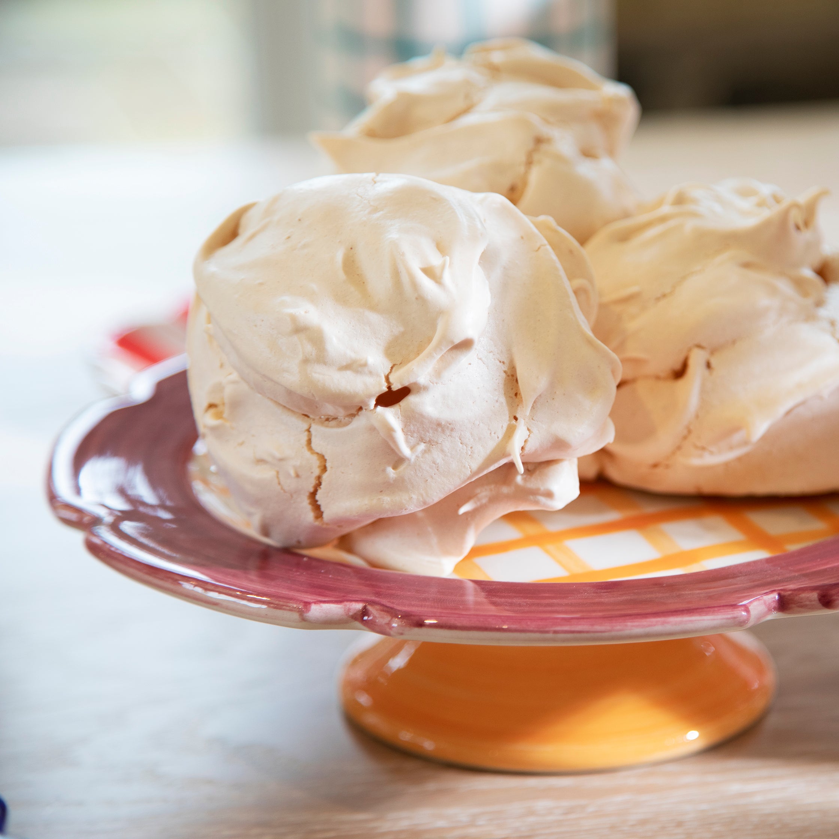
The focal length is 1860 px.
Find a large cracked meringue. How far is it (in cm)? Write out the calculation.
Position in the image: (395, 364)
Edge pixels: (191, 333), (611, 401)
Span in the image = √((611 - 191)² + (401 - 333)²) = 425 px
True span ≈ 9.8 cm
Depth = focal length · true span / span in the image = 1860 · 9.8 / 425 = 42.9 cm
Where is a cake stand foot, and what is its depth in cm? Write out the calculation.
Position in the image: (556, 701)
Edge pixels: (341, 701), (772, 697)
Span in the image = √((772 - 341)² + (701 - 697)²) = 431 px
True span ≈ 10.9 cm
Depth = focal length · true span / span in the image = 1860 · 10.9 / 431 = 47.0 cm
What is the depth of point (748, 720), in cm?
47.5
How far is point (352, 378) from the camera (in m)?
0.41
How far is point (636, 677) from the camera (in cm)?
47.2
